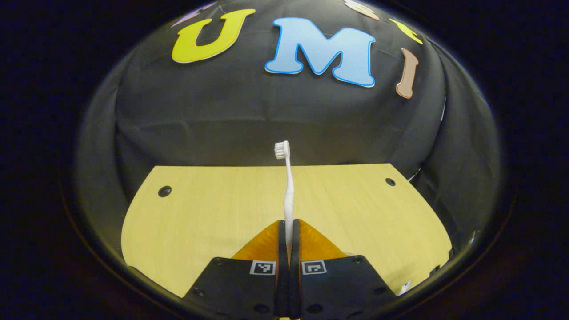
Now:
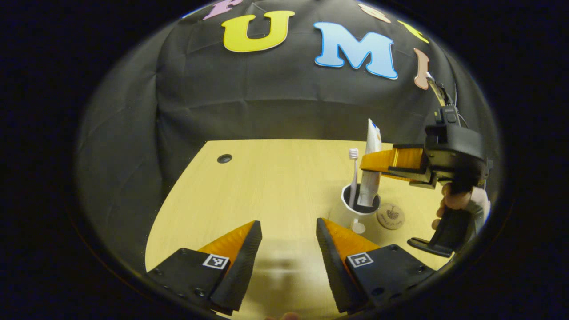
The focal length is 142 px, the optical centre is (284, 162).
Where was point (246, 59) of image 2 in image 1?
[190, 71]
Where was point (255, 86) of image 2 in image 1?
[195, 105]
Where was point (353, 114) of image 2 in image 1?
[310, 133]
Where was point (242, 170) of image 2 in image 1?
[180, 205]
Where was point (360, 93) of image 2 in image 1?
[322, 107]
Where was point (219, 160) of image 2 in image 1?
[160, 192]
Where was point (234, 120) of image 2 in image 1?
[178, 143]
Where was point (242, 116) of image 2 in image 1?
[185, 138]
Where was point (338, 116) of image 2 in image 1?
[292, 137]
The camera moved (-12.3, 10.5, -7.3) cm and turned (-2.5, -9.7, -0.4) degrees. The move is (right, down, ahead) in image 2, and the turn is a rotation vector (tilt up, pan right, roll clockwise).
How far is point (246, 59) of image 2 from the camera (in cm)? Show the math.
In image 1: (190, 71)
Lens distortion: too large to triangulate
Depth ≈ 41.6 cm
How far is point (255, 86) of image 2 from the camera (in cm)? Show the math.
In image 1: (195, 105)
Lens distortion: too large to triangulate
Depth ≈ 49.9 cm
